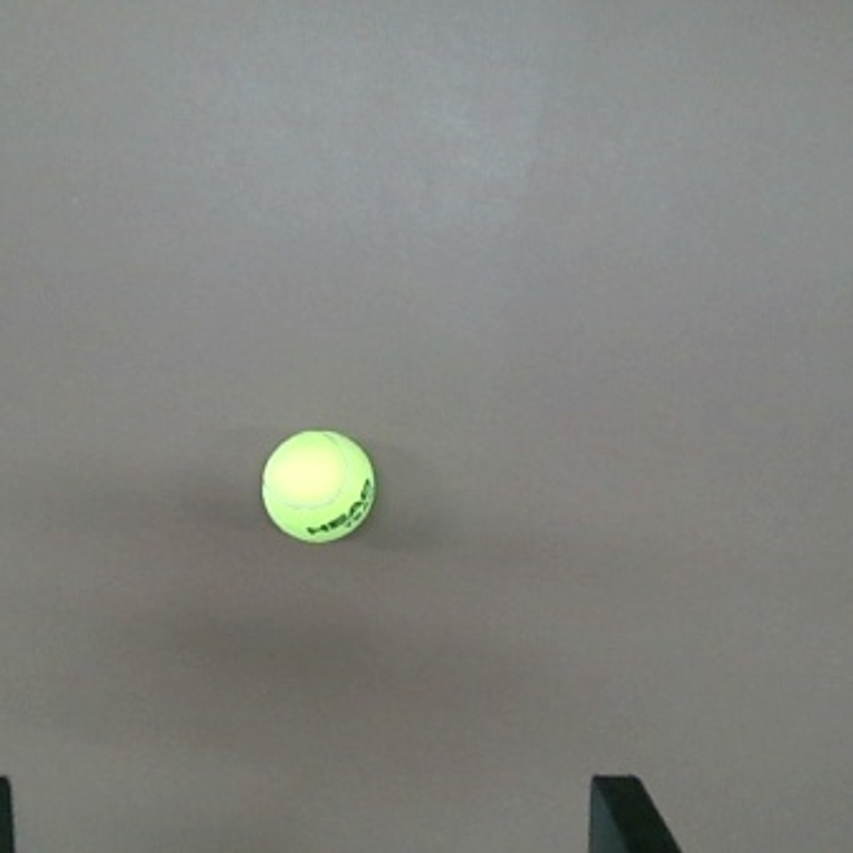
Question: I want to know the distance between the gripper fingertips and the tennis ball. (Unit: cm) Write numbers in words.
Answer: forty centimetres

